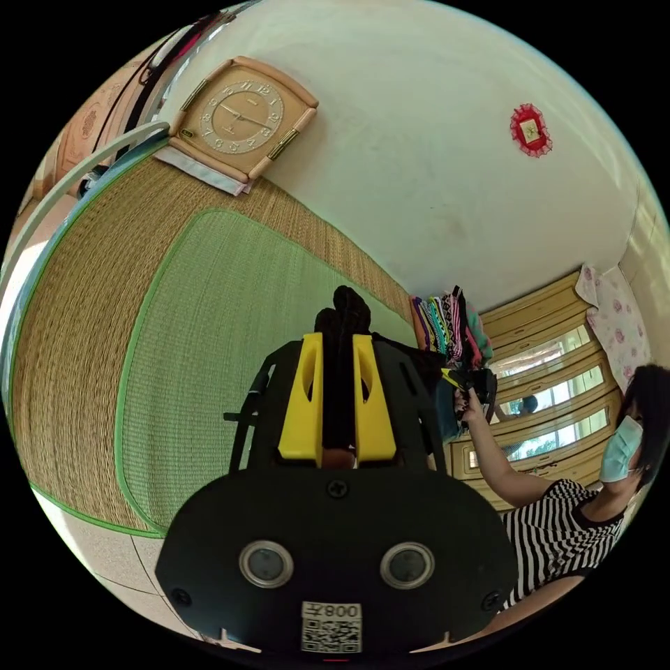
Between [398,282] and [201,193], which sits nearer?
[201,193]

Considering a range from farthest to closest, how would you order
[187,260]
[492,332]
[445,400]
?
[492,332], [445,400], [187,260]

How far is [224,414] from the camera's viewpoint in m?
0.322

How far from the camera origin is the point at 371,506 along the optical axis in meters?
0.043

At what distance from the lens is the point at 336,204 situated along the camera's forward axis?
0.791m

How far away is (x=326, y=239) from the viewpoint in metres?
0.818

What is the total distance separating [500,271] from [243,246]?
1.732m

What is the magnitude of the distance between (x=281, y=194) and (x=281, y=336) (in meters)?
0.647

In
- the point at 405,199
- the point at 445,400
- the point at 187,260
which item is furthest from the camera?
the point at 445,400

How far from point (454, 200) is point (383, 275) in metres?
0.611

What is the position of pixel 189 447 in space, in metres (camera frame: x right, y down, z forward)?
(-0.268, 0.189, 0.260)

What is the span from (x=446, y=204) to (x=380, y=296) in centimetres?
61.9

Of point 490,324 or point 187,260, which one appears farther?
point 490,324

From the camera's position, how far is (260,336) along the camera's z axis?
1.466 feet

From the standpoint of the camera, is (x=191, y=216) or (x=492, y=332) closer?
(x=191, y=216)

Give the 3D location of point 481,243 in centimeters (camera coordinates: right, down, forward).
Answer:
(91.3, -63.5, 97.0)

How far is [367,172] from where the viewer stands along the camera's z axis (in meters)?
0.645

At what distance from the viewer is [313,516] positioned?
0.041 m

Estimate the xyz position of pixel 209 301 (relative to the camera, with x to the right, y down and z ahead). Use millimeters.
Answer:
(-286, -91, 374)

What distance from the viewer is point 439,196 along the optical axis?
73.0 centimetres

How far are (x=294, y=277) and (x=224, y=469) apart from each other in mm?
543

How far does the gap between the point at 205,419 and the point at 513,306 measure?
2.415m

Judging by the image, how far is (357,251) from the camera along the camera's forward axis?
1.005 m
